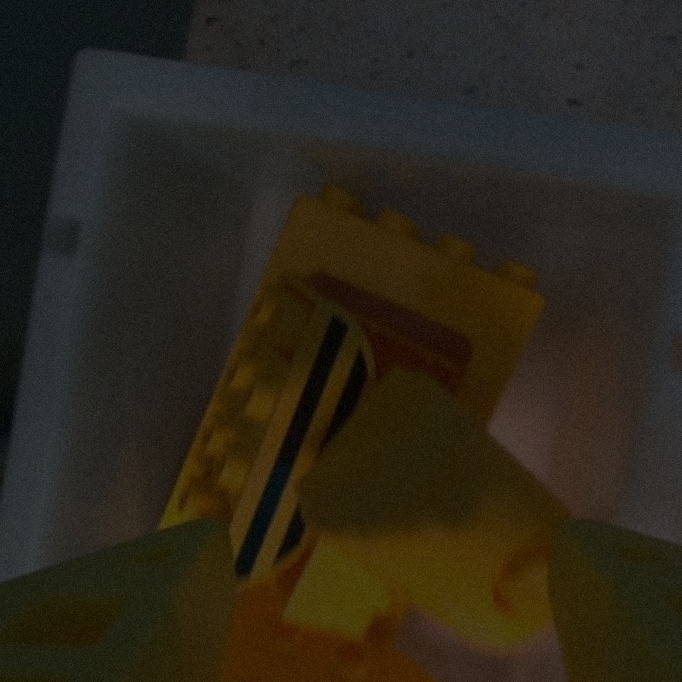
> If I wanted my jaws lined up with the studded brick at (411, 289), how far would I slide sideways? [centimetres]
Right by 0.6 cm
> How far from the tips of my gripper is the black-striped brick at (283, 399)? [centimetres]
4.9 cm
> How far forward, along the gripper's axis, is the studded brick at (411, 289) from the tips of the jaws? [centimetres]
7.4 cm
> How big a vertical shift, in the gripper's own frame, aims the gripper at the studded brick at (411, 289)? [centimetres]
Up by 0.6 cm
